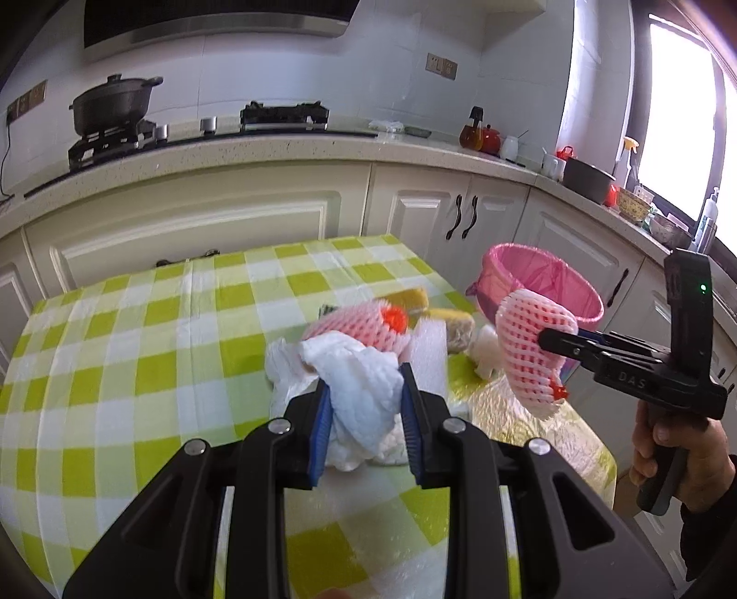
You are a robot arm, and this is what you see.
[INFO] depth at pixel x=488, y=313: 17 in
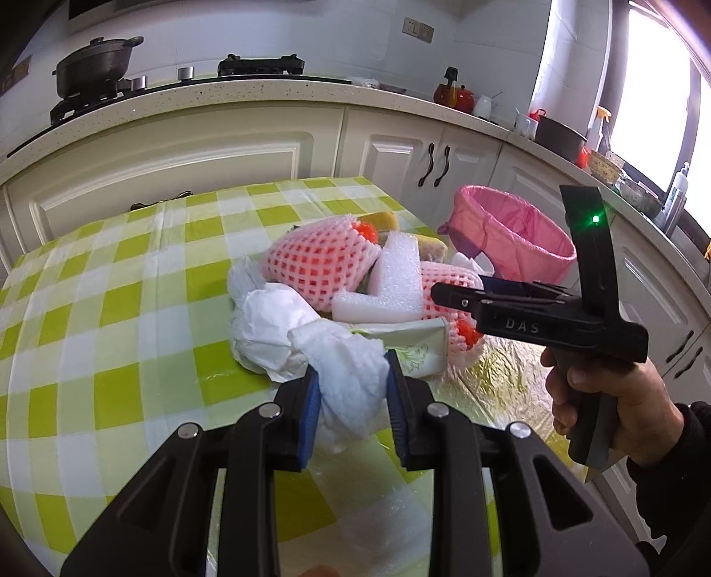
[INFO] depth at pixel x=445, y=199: 31 in
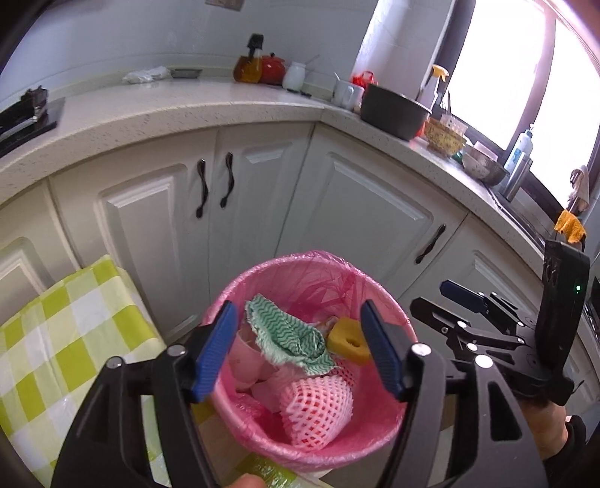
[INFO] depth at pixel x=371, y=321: 4 in
